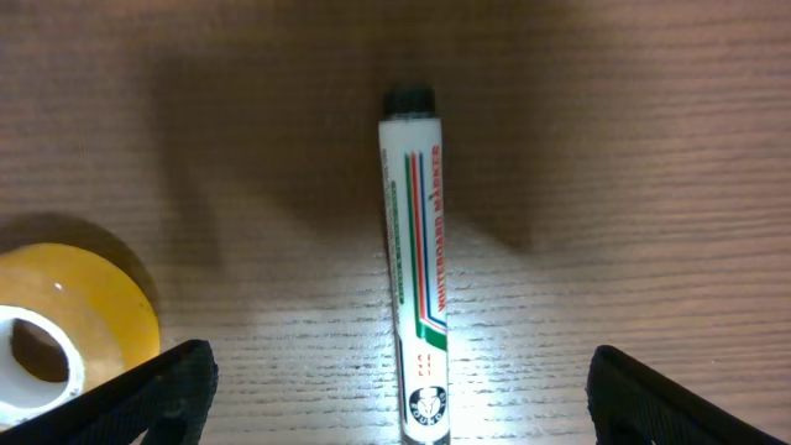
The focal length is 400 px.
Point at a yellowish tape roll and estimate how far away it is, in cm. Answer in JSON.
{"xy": [67, 292], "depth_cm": 9.8}
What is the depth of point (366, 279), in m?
0.12
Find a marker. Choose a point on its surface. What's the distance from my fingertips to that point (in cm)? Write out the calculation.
Where the fingertips would meet: pixel (395, 365), depth ≈ 9.5 cm
Marker: pixel (410, 130), depth ≈ 9.7 cm
Ahead = object depth - fingertip depth = 9.7 - 9.5 = 0.2 cm
Right of the fingertips ≈ 0.4 cm
Down from the fingertips ≈ -5.6 cm
Straight-line distance = √(ahead² + right² + down²) = √(0.2² + 0.4² + (-5.6)²) = 5.6 cm
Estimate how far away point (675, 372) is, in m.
0.14
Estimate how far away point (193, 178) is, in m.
0.11
